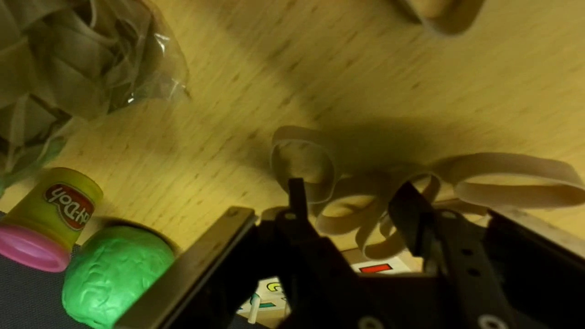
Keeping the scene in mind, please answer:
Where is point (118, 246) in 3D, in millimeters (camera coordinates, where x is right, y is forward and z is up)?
(-126, 244, -60)

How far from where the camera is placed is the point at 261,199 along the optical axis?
207 millimetres

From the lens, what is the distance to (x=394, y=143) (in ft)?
0.50

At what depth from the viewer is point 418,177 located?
16.2 cm

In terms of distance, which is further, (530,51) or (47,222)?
(47,222)

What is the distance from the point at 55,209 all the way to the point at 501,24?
0.824 feet

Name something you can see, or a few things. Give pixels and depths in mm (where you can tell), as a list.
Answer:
- pale board (401,265)
- yellow Play-Doh pot (50,219): 208 mm

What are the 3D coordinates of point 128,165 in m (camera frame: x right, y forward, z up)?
(-0.104, 0.213, -0.001)

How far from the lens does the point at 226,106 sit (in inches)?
6.29

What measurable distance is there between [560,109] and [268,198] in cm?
14.5

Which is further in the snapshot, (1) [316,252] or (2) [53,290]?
(2) [53,290]

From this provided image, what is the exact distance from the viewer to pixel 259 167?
186 millimetres

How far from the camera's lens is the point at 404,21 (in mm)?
115

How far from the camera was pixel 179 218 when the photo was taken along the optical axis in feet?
0.81

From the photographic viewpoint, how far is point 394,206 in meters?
0.15

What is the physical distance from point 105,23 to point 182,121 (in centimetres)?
6.6

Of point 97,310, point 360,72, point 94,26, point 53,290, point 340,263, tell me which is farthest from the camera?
point 53,290

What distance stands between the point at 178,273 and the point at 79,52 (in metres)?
0.08
